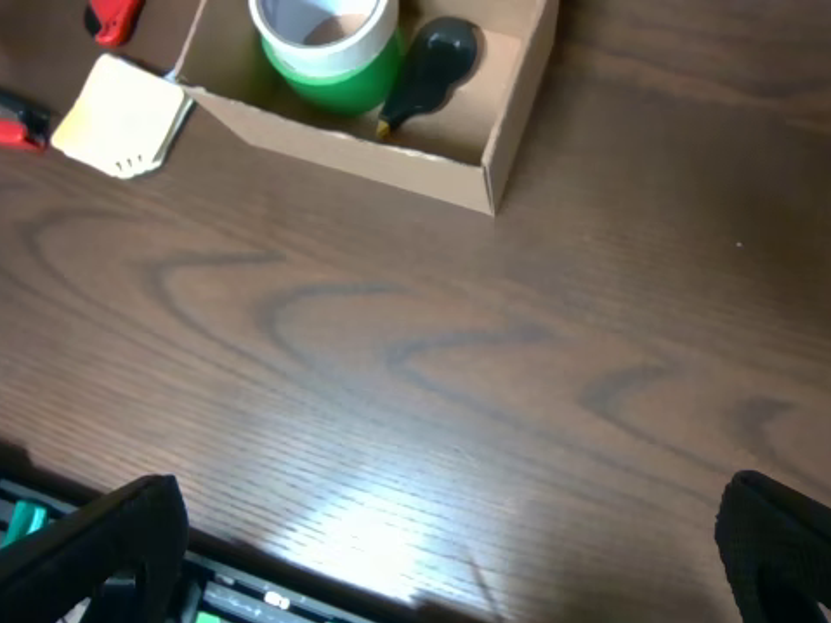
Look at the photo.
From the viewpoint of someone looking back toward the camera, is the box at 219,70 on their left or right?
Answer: Right
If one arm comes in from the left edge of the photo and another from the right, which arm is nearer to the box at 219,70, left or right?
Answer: Left
